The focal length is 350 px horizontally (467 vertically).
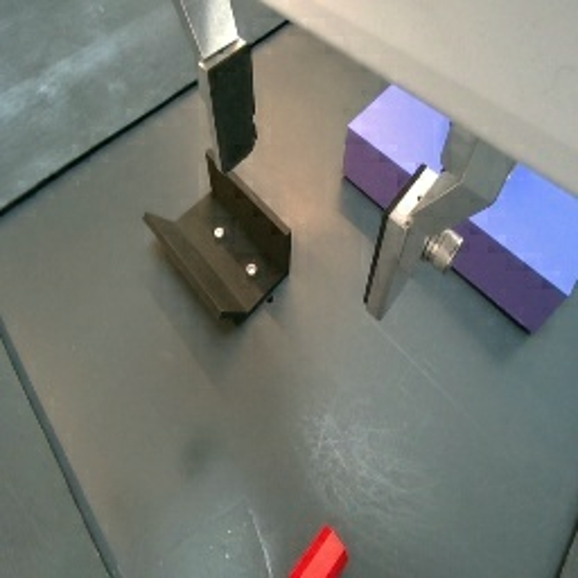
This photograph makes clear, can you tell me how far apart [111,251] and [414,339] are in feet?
1.03

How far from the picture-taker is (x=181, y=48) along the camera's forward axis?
47.8 cm

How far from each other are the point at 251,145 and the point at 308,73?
374 mm

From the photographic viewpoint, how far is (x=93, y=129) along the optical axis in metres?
0.43

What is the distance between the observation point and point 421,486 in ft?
0.90

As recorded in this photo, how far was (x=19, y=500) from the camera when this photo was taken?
0.795 feet

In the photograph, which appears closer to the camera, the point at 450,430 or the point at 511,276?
the point at 450,430

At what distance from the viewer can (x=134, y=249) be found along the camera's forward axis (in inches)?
14.62

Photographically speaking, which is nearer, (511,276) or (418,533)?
(418,533)

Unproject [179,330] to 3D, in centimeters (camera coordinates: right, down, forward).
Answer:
(-9.7, 3.0, 33.1)

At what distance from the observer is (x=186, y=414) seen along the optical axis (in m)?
0.30

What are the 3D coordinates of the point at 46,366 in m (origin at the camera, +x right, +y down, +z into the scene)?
(-0.213, 0.053, 0.315)

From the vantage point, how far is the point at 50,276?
0.36 m

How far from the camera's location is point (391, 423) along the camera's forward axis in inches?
11.59

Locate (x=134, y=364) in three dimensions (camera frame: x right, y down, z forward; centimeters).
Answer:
(-13.3, 5.1, 31.6)

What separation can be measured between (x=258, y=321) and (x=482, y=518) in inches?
8.50

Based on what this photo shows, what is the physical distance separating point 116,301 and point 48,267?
85 mm

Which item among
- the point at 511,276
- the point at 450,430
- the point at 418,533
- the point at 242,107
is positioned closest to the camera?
the point at 242,107

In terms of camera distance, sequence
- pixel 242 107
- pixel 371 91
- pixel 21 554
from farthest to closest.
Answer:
pixel 371 91 → pixel 21 554 → pixel 242 107

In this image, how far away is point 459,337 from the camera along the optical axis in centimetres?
32.8

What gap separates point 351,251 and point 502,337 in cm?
15.5

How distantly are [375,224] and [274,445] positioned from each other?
210 mm
